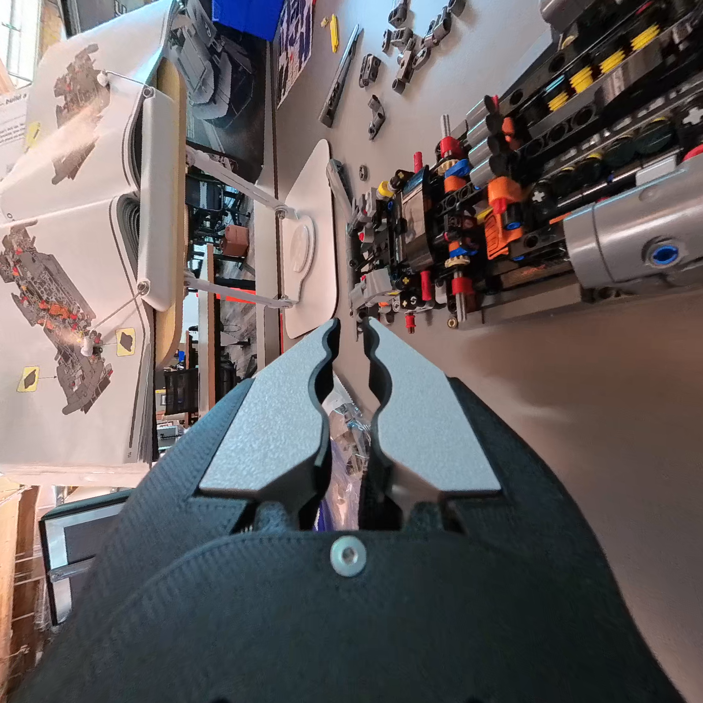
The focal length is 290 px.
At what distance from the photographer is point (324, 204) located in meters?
0.35

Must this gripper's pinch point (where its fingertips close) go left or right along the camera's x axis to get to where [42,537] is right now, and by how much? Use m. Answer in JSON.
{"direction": "left", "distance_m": 0.499}

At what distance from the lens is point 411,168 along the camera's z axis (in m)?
0.23

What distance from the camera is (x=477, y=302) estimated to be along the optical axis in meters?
0.17

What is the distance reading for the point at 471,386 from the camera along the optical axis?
0.587 feet

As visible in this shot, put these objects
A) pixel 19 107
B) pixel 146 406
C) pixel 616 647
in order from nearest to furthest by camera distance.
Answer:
1. pixel 616 647
2. pixel 146 406
3. pixel 19 107

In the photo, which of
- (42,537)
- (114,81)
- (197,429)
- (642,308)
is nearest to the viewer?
(197,429)

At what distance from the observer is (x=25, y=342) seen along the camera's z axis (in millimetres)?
297

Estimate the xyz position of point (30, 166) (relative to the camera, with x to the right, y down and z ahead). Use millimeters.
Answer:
(-335, -193, 307)

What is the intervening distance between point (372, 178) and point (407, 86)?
0.07 m

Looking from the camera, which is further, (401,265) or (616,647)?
(401,265)

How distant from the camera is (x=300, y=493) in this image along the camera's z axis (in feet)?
0.23

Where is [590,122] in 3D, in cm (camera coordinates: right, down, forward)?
(8.2, -7.8, 10.1)

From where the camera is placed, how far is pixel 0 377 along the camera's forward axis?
0.977 feet

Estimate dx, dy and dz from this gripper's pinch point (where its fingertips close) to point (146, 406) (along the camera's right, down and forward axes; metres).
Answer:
(-0.181, 0.064, 0.109)

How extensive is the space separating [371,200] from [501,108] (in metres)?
0.08

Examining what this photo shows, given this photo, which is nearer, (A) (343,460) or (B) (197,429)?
(B) (197,429)

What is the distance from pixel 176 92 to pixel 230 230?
14.130 ft

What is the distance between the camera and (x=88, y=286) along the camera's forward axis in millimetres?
271

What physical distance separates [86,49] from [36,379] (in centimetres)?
37.3

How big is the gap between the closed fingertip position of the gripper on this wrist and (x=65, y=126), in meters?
0.41

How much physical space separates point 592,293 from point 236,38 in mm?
790

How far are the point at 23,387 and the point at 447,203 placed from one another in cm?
41.7

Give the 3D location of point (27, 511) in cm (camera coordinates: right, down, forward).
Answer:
(-518.8, 255.8, 472.0)

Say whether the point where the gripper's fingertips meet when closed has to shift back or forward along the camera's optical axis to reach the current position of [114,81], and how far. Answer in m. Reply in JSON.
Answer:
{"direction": "forward", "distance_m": 0.156}

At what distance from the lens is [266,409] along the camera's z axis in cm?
8.3
